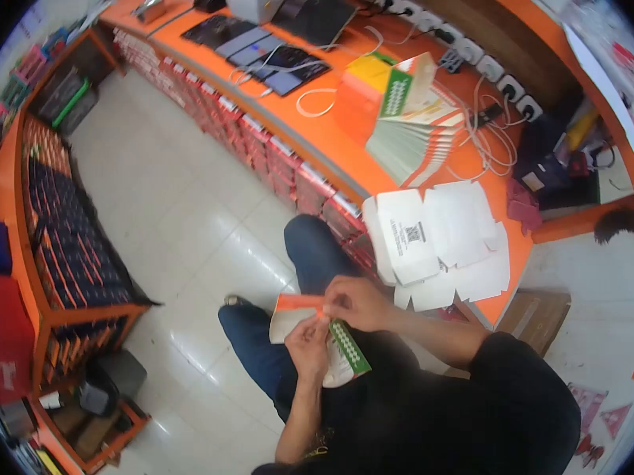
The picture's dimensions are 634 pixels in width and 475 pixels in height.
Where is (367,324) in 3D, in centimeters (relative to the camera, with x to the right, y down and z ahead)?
(7.6, 13.0, 34.4)

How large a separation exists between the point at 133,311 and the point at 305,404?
119.8 cm

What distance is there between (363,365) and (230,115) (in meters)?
0.743

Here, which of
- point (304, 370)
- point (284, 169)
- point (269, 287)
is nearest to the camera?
point (304, 370)

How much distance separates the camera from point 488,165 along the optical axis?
49.6cm

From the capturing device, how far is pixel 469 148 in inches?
19.49

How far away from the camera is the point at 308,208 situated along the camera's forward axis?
2.684ft

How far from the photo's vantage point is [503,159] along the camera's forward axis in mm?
501

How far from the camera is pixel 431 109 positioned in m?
0.345

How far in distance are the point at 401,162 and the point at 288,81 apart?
1.089 feet

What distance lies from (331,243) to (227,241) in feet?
2.814

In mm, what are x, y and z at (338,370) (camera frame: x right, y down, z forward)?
(41, 253, 415)

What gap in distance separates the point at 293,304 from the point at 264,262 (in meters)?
0.881

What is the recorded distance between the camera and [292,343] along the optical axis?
401 mm

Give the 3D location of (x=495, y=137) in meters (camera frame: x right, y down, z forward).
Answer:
(0.513, -0.294, 0.519)

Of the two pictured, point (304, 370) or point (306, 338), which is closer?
point (304, 370)

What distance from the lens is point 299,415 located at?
1.121 feet

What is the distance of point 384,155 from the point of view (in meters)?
0.434

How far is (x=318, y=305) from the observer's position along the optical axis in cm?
40.1

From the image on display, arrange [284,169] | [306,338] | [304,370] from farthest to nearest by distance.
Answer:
1. [284,169]
2. [306,338]
3. [304,370]

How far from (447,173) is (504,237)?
0.217 m

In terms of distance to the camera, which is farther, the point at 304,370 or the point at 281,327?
the point at 281,327
